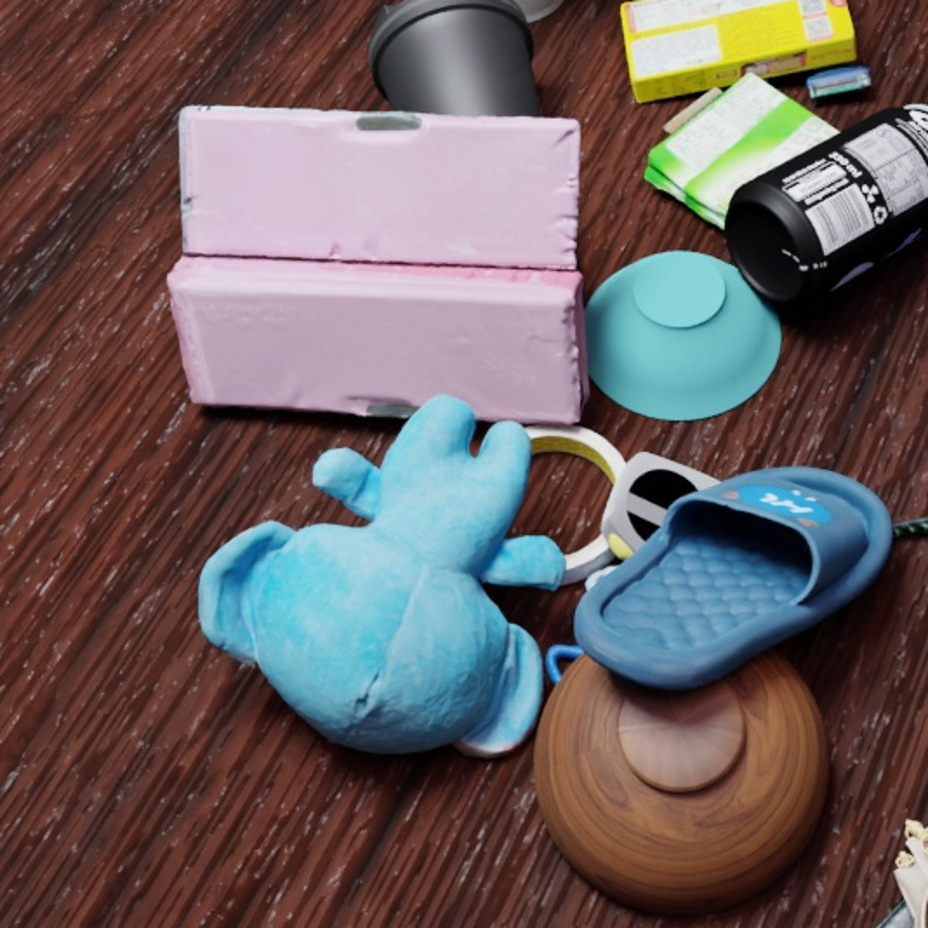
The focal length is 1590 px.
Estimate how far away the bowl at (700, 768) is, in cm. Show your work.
Edge pixels: (533, 776), (830, 776)
True size across the line of sight: about 14.3 cm
Apparent size = 830 - 533 = 297 px
Distance from the camera = focal length * true size / apparent size = 1590 * 14.3 / 297 = 76.6 cm
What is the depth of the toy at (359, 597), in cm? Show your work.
Edge pixels: (200, 574), (563, 574)
True size across the line of sight: about 18.6 cm
Apparent size = 563 - 200 = 363 px
Distance from the camera = focal length * true size / apparent size = 1590 * 18.6 / 363 = 81.5 cm
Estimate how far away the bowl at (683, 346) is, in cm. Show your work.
Edge pixels: (586, 336), (782, 336)
True size across the line of sight: about 11.6 cm
Apparent size = 782 - 586 = 196 px
Distance from the camera = focal length * true size / apparent size = 1590 * 11.6 / 196 = 94.1 cm
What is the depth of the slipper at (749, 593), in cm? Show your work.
Edge pixels: (569, 657), (865, 487)
True size across the line of sight: about 17.1 cm
Apparent size = sqrt((865 - 569)^2 + (657 - 487)^2) = 341 px
Distance from the camera = focal length * true size / apparent size = 1590 * 17.1 / 341 = 79.7 cm
